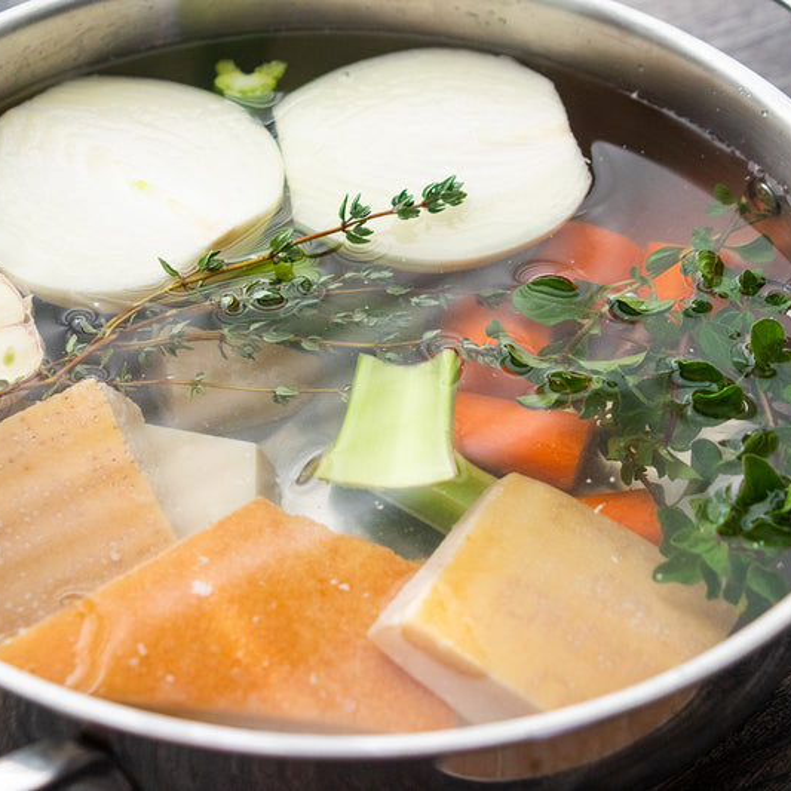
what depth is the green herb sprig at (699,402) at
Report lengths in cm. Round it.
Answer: 34 centimeters
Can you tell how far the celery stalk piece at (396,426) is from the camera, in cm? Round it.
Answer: 34 centimeters
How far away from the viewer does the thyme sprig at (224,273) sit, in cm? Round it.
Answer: 37 centimeters
